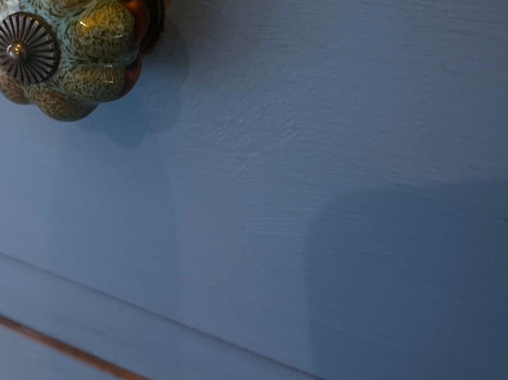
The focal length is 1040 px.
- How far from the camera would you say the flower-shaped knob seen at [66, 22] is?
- roughly 8.5 inches
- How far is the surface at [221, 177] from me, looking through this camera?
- roughly 9.5 inches
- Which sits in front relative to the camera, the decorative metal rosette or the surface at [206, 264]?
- the decorative metal rosette
